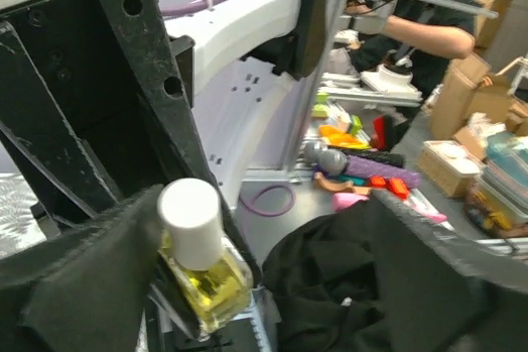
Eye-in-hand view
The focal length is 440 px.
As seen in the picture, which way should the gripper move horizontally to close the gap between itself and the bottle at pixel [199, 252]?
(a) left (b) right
a
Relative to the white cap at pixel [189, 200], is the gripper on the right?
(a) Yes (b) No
a
